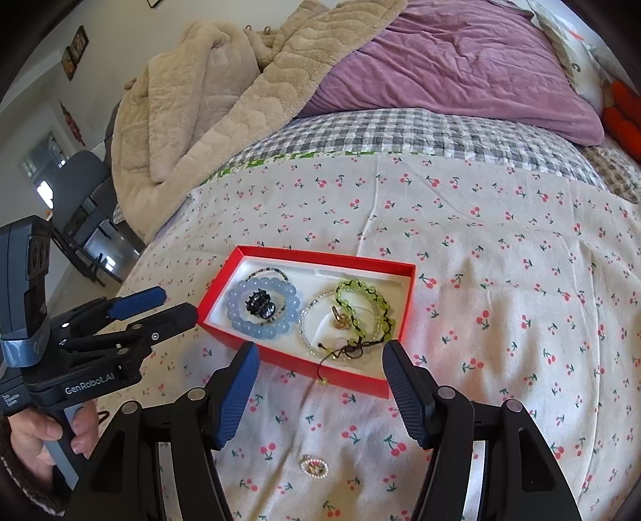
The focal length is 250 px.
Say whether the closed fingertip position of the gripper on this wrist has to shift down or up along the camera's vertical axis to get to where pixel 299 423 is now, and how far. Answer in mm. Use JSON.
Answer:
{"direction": "down", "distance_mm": 79}

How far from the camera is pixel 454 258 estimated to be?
0.218 metres

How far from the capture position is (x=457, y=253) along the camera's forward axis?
0.218 meters

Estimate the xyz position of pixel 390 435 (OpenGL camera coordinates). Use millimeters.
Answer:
(51, -114, -154)

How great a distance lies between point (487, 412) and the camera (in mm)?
62

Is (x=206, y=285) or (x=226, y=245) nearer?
(x=206, y=285)

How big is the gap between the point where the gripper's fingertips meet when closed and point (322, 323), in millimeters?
65

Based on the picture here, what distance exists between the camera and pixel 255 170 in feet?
1.268

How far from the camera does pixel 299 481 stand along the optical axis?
0.150 m

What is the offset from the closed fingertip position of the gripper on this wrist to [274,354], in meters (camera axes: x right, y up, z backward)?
(-0.036, -0.017, -0.046)

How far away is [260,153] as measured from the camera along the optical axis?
424 mm

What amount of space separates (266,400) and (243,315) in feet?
0.261

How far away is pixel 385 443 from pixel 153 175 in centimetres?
80.7

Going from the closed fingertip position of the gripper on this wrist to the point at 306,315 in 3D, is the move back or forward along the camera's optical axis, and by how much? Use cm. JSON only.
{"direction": "forward", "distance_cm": 7.0}

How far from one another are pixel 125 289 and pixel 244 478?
1.536 feet

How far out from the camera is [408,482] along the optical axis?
0.124 meters

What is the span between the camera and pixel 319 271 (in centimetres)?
21.7

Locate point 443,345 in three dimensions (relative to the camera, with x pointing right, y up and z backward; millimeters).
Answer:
(102, -53, -185)

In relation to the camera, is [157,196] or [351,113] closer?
[351,113]

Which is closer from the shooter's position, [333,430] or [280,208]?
[333,430]

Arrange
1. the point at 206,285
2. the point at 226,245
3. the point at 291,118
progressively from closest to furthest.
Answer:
the point at 206,285 → the point at 226,245 → the point at 291,118

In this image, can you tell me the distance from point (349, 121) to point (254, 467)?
0.519 metres

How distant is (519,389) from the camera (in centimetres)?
12.7

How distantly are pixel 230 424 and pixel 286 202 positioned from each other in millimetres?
331

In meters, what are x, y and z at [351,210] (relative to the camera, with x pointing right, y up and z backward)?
(0.039, 0.092, -0.307)

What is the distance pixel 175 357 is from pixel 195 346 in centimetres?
3.8

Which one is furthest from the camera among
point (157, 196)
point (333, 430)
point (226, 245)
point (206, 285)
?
point (157, 196)
